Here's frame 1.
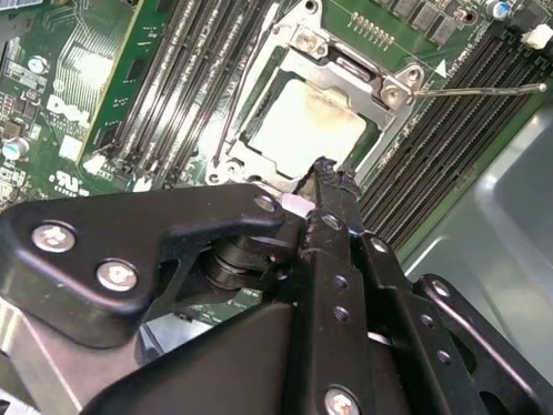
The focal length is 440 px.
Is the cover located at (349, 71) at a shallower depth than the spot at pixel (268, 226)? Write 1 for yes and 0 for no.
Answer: 0
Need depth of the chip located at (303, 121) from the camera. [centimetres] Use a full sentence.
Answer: The camera sees the chip located at (303, 121) at a depth of 20.5 cm.
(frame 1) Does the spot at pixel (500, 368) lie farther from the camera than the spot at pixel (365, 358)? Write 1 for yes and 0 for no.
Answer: 1
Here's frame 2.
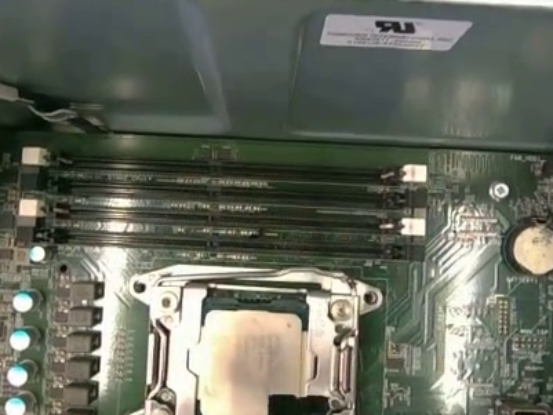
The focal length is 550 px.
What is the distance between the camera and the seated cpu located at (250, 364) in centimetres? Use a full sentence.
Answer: The camera depth at the seated cpu located at (250, 364) is 21.3 cm.
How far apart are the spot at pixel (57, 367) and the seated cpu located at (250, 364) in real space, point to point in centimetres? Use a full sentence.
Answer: The real-world distance between the spot at pixel (57, 367) and the seated cpu located at (250, 364) is approximately 7.9 cm.
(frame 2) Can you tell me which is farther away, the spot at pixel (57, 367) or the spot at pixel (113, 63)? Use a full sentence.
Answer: Comparing the spot at pixel (57, 367) with the spot at pixel (113, 63), the object at greater depth is the spot at pixel (57, 367).
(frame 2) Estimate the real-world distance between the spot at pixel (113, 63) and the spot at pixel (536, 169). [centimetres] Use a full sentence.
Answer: The spot at pixel (113, 63) and the spot at pixel (536, 169) sit about 17.4 cm from each other.
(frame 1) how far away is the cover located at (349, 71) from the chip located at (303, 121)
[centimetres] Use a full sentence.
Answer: The straight-line distance between the chip located at (303, 121) and the cover located at (349, 71) is 3.0 cm.
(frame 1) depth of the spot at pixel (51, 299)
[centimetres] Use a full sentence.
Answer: The spot at pixel (51, 299) has a depth from the camera of 6.5 cm.
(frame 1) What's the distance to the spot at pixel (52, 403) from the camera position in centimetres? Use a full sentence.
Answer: The depth of the spot at pixel (52, 403) is 6.4 cm.
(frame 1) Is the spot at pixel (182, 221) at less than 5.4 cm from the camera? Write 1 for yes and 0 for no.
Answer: 0
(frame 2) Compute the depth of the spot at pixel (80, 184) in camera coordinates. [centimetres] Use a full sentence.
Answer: The spot at pixel (80, 184) appears at a camera distance of 22.1 cm.
